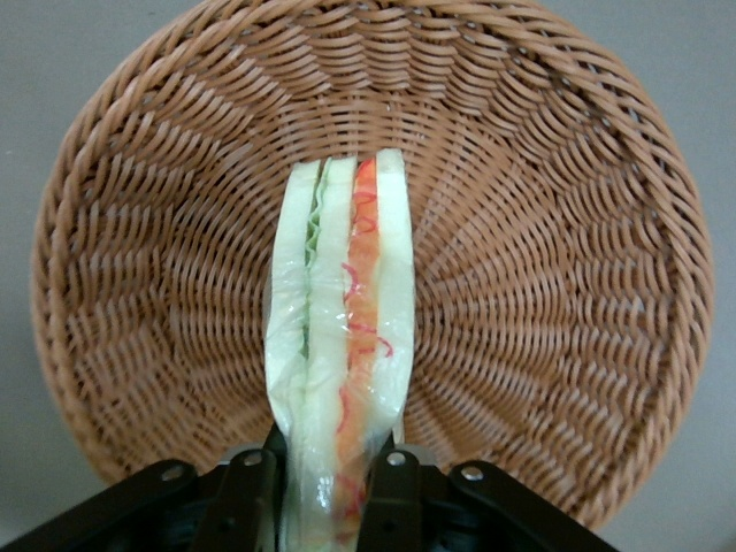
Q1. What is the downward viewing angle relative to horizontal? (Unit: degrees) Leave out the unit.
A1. 77

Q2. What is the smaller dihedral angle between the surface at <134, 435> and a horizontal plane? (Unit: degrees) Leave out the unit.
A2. 57

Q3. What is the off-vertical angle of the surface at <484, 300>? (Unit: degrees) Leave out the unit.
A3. 88

